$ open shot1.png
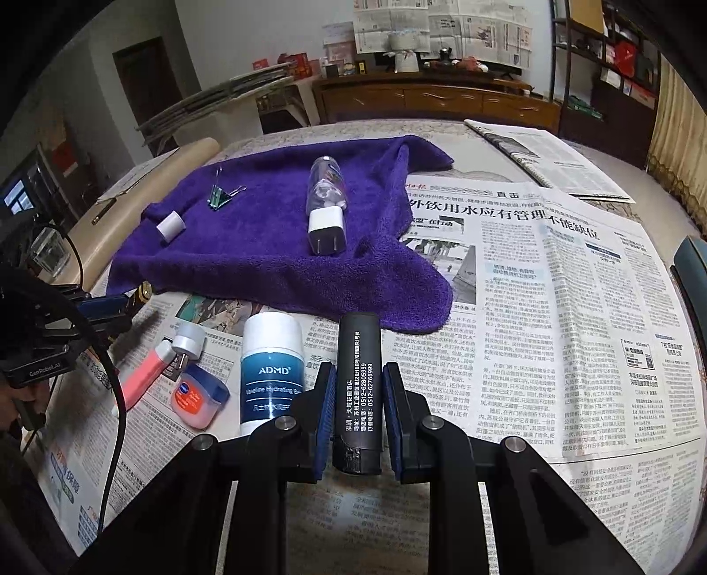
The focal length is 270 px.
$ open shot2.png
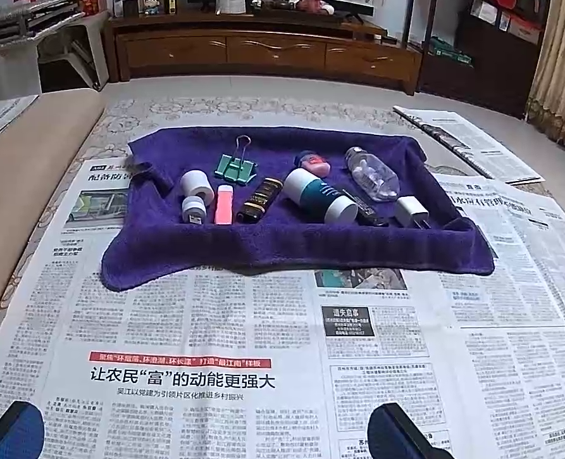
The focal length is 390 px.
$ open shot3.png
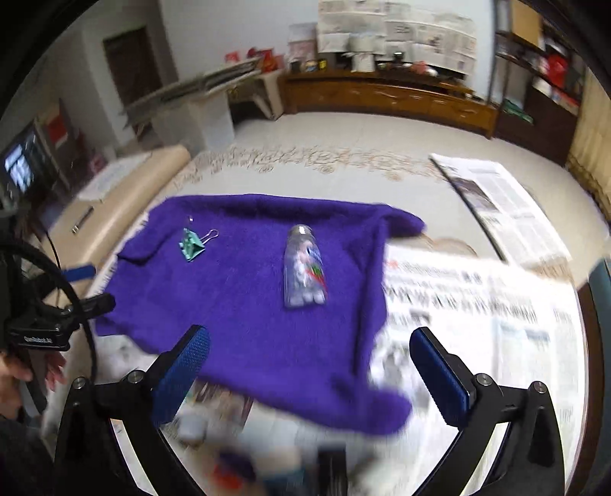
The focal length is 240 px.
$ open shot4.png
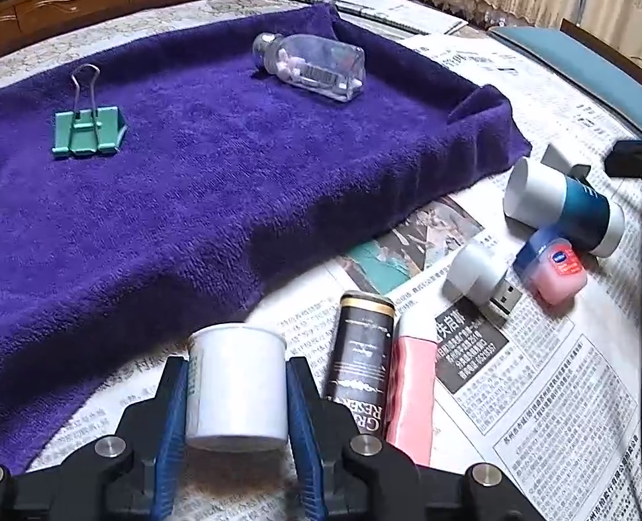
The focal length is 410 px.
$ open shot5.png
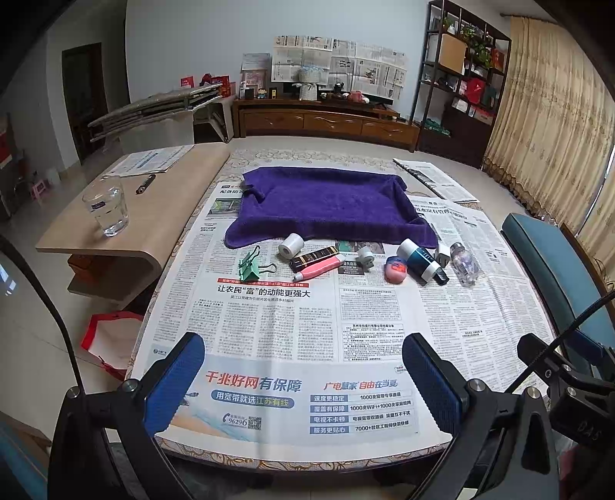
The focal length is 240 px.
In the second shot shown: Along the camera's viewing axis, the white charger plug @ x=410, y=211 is 402 millimetres out.
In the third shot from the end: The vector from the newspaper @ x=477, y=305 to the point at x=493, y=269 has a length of 58 millimetres.
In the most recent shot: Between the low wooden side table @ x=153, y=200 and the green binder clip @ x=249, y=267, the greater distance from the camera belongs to the low wooden side table.
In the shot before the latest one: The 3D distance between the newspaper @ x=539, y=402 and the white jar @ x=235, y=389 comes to 131 millimetres.
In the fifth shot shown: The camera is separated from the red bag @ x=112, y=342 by 440 millimetres.
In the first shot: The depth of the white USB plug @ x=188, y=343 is 162 millimetres.
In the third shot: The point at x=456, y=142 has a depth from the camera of 1287 millimetres.
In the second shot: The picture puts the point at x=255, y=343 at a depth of 283 millimetres.
